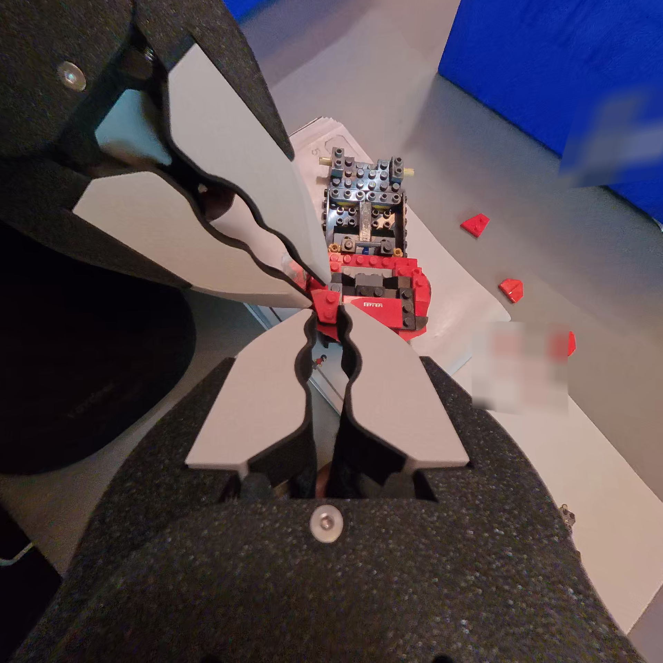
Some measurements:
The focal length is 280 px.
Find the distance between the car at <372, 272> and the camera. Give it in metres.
0.169

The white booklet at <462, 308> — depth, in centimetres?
18.7

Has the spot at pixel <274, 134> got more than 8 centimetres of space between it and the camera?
Yes

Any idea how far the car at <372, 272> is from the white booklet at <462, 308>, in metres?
0.068

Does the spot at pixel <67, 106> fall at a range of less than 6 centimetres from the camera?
No

